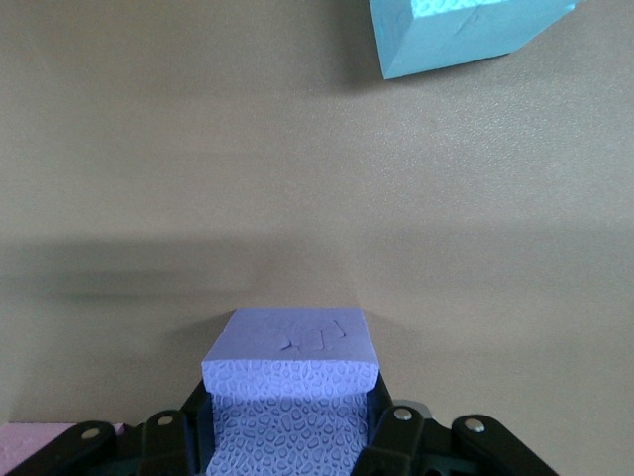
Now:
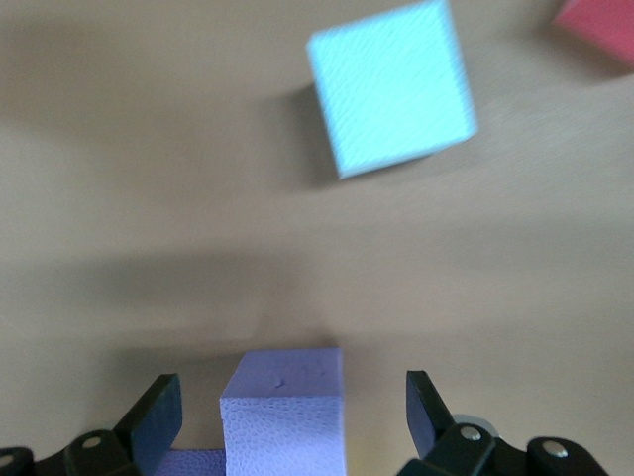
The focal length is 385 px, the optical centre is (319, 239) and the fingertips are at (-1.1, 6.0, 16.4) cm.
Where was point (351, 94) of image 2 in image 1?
out of view
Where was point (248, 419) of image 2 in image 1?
[242, 391]
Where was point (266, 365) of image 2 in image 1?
[266, 324]
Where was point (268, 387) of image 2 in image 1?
[272, 348]
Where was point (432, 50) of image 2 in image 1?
out of view
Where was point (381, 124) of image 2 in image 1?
out of view
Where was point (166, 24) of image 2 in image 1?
out of view
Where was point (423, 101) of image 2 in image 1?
out of view
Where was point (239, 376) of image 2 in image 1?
[229, 335]
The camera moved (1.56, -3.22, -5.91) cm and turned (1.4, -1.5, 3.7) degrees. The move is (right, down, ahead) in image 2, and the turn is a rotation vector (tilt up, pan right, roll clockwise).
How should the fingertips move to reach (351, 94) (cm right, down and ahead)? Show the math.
In image 1: out of view, so can't triangulate
Depth by eye ≈ 16.7 cm
Right of the camera = (x - centre x) × depth / focal length = (351 - 319) × 16.7 / 385 = 1.4 cm
Down from the camera = (y - centre y) × depth / focal length = (94 - 239) × 16.7 / 385 = -6.3 cm
Offset = (right, down, depth) - fingertips = (1.4, -6.3, 16.7) - (-1.1, 6.0, 16.4) = (2.5, -12.3, 0.3) cm
Between the fingers? no
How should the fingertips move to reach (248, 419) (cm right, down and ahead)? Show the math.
In image 1: (242, 391)
Lens distortion: small, but the parallax is too slight for a reliable depth
Depth by eye ≈ 18.2 cm
Right of the camera = (x - centre x) × depth / focal length = (248 - 319) × 18.2 / 385 = -3.4 cm
Down from the camera = (y - centre y) × depth / focal length = (419 - 239) × 18.2 / 385 = 8.5 cm
Offset = (right, down, depth) - fingertips = (-3.4, 8.5, 18.2) - (-1.1, 6.0, 16.4) = (-2.3, 2.5, 1.8) cm
Between the fingers? no
